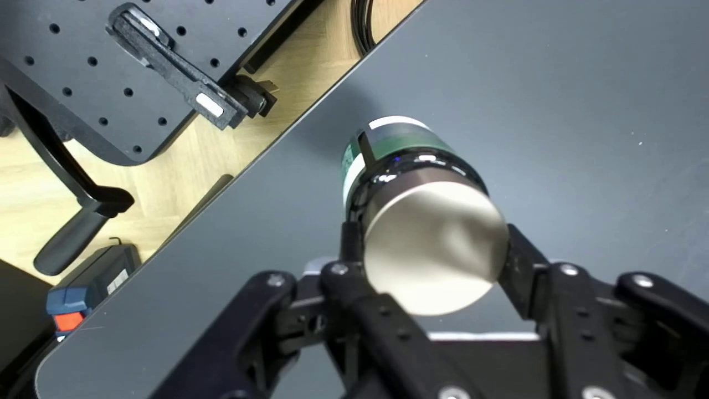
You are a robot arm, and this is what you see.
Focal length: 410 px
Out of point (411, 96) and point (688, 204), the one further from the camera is point (688, 204).
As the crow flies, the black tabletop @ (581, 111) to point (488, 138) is 8.2 centimetres.
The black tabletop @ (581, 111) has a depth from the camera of 34.5 centimetres.
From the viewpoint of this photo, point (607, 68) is 33.5 centimetres away.
